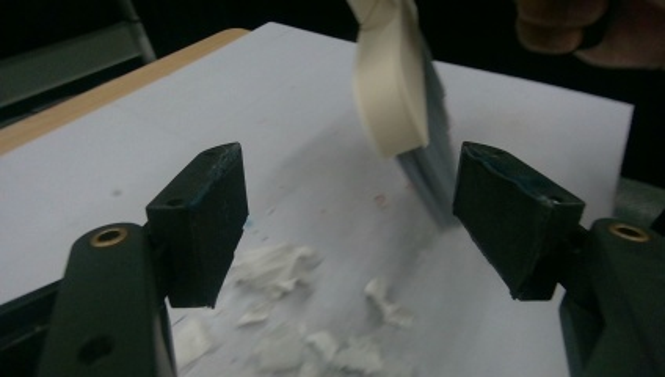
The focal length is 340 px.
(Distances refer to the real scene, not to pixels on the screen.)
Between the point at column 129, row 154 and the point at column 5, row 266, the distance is 5 in.
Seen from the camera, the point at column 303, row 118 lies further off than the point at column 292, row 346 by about 7 in.
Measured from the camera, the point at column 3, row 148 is 15 in away.
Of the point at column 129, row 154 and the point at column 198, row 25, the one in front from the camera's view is the point at column 129, row 154.
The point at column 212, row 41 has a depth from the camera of 22 in.
